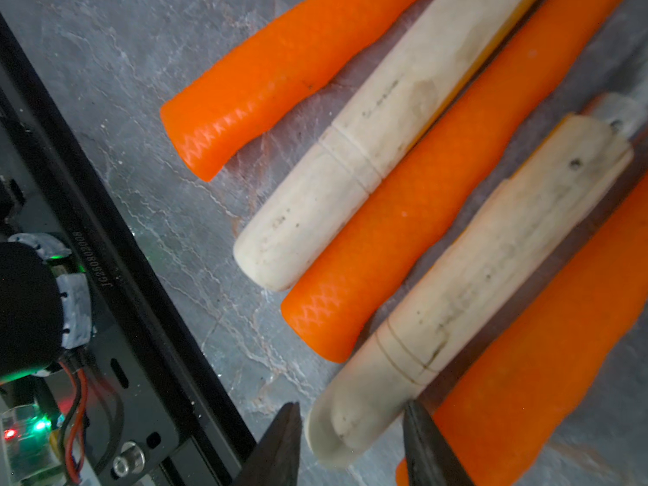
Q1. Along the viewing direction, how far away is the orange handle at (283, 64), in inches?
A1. 4.0

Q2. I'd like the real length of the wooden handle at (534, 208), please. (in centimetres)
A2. 12.6

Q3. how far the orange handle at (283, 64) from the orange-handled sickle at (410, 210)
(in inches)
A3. 2.6

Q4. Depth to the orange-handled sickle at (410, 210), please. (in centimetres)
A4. 9.1

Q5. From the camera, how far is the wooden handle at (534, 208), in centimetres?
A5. 7.9

